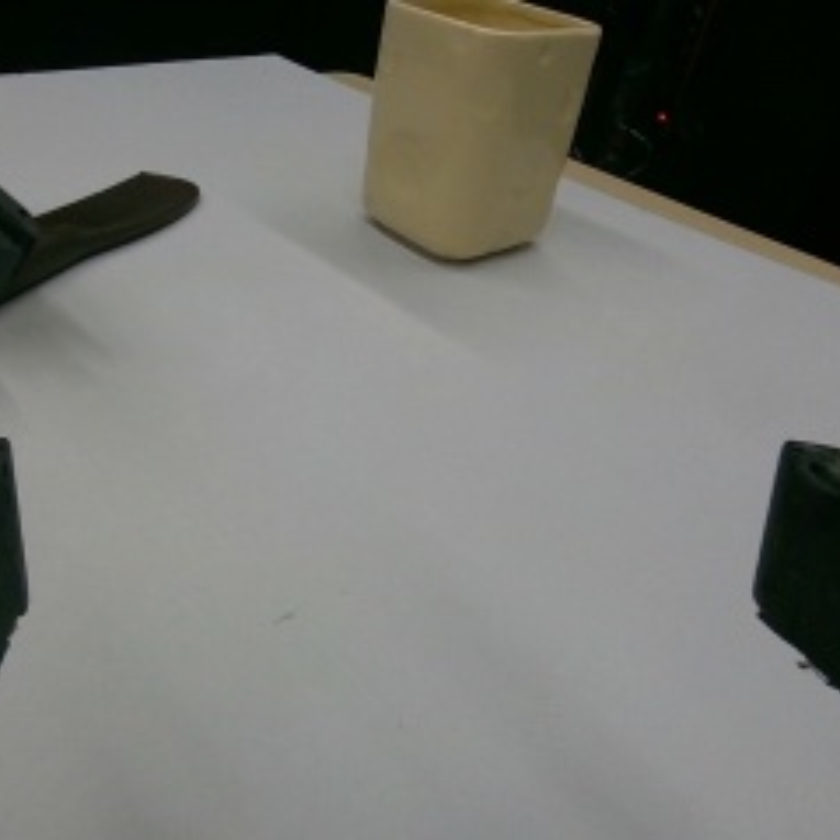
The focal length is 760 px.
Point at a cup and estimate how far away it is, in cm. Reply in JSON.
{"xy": [481, 61], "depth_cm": 32.8}
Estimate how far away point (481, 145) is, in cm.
35.2
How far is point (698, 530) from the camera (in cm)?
24.7
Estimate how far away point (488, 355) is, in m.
0.322
